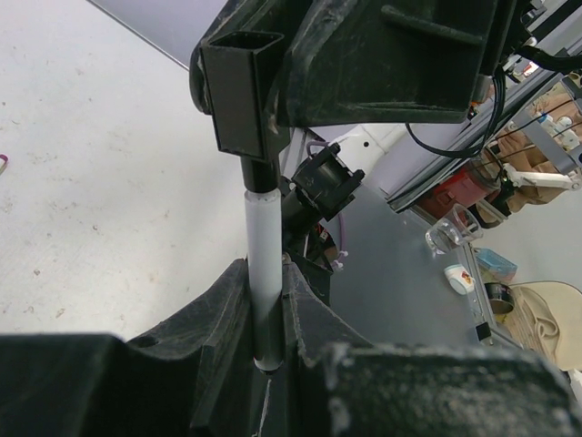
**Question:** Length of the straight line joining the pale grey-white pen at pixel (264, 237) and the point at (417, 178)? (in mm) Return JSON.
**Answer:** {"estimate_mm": 809}

